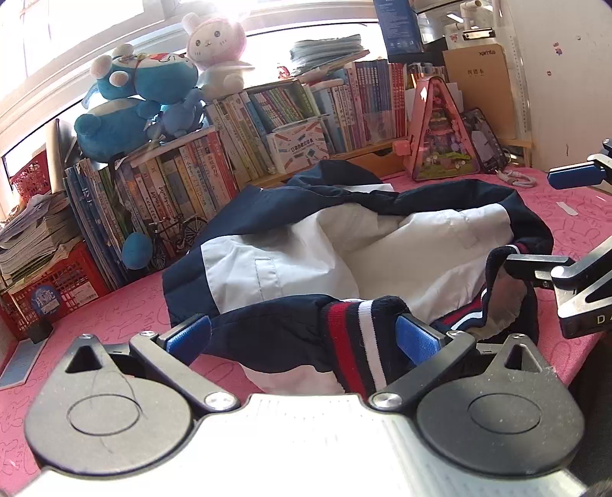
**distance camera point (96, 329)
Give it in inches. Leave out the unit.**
15.7

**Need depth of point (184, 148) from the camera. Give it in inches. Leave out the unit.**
21.4

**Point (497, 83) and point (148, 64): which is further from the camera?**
point (497, 83)

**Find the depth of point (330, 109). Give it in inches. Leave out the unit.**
24.5

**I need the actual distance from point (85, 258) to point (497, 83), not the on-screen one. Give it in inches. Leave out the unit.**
40.6

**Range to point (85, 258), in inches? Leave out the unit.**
18.3

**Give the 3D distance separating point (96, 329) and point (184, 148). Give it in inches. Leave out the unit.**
15.9

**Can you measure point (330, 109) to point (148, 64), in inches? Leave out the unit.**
17.0

